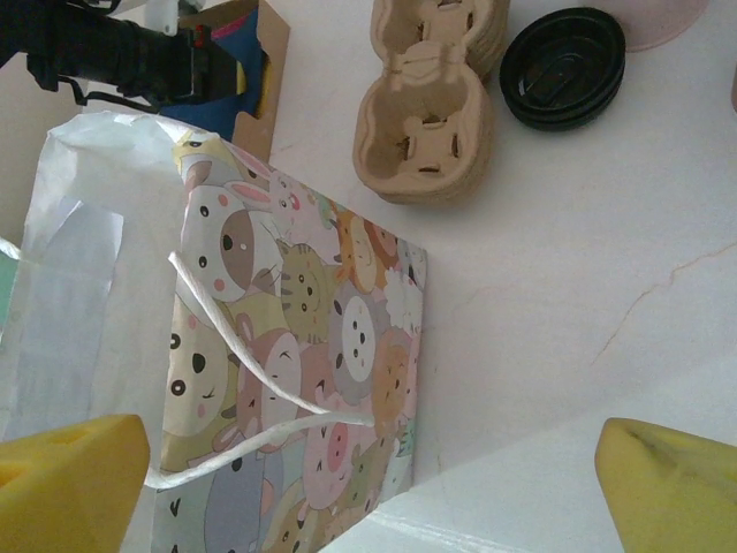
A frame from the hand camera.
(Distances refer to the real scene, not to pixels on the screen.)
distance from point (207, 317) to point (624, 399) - 29.5 centimetres
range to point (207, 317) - 17.4 centimetres
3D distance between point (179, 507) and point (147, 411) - 15.1 centimetres
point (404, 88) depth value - 37.0 centimetres
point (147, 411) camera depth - 29.0 centimetres
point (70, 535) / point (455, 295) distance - 34.6 centimetres
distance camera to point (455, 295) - 39.3 centimetres
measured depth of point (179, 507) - 15.9 centimetres
